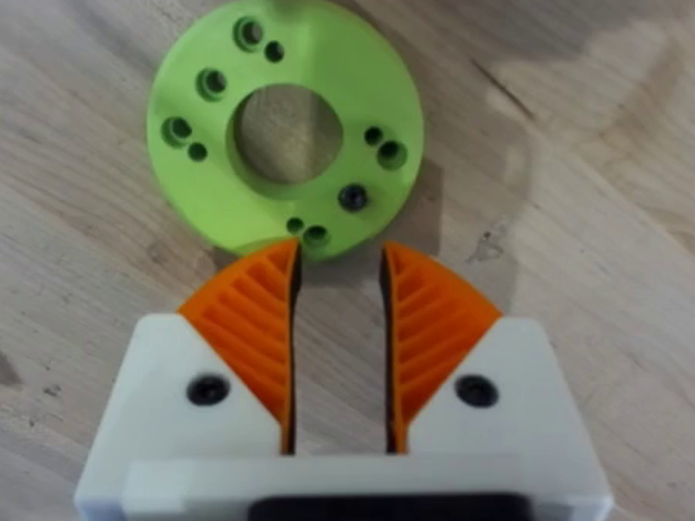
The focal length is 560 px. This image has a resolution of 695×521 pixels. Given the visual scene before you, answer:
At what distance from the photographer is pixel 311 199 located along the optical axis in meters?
0.19

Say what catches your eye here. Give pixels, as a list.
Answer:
- lime-green ring [288, 123]

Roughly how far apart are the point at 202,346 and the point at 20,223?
125mm

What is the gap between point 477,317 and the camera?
0.14 m

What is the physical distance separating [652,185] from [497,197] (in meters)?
0.06

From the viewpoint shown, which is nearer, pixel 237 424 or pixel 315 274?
pixel 237 424

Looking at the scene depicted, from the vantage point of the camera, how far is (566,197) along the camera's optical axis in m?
0.21

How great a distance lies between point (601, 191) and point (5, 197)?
0.725 ft

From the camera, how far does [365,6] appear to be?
0.18 metres

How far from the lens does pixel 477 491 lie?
9.7cm

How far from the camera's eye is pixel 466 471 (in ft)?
0.33

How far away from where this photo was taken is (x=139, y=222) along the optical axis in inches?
8.22

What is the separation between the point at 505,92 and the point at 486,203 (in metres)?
0.04

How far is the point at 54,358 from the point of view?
9.13 inches

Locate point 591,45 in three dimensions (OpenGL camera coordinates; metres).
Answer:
(0.082, 0.073, -0.191)

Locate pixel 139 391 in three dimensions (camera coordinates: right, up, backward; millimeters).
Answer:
(-44, -27, -117)

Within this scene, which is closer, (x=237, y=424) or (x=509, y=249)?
(x=237, y=424)

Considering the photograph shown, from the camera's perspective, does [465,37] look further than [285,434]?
Yes
